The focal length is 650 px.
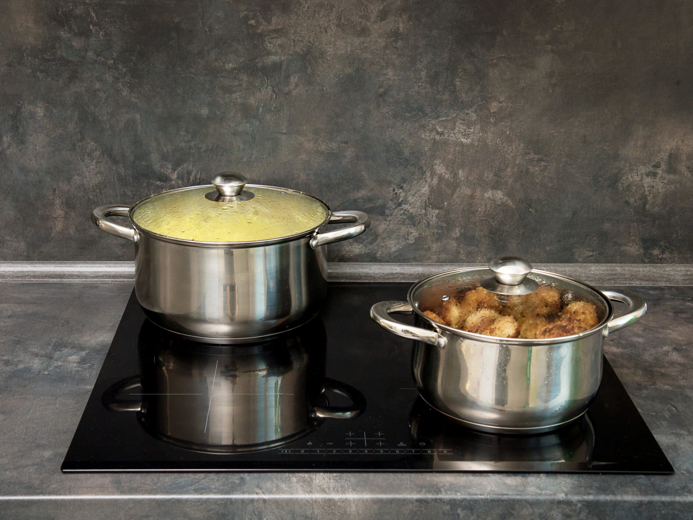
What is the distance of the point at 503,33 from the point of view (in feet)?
3.90

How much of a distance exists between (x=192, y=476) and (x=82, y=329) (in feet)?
1.54

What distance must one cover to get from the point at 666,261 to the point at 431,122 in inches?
22.4

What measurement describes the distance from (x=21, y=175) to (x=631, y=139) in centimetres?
118

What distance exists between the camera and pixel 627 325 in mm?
838

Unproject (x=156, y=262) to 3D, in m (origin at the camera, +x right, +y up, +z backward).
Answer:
(-0.29, 0.00, -0.99)

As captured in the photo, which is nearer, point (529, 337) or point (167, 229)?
point (529, 337)

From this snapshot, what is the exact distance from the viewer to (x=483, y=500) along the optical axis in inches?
29.0

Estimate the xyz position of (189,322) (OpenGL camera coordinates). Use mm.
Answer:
(-246, -98, -1010)

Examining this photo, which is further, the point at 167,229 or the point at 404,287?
the point at 404,287

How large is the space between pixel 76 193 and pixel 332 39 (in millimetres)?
579

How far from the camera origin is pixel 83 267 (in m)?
1.29

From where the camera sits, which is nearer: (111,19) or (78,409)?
(78,409)

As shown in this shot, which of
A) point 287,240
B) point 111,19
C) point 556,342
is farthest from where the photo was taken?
point 111,19

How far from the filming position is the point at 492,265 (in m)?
0.84

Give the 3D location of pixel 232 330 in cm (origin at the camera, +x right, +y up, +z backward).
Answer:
(-18, -11, -101)

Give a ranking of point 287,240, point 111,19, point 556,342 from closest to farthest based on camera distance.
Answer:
point 556,342
point 287,240
point 111,19

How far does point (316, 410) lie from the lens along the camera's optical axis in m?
0.89

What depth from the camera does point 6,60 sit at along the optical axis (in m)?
1.18

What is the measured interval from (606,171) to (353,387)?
70 centimetres

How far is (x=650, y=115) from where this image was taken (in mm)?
1251

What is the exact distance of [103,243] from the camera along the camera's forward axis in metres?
1.30

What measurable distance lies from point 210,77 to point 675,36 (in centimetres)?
86
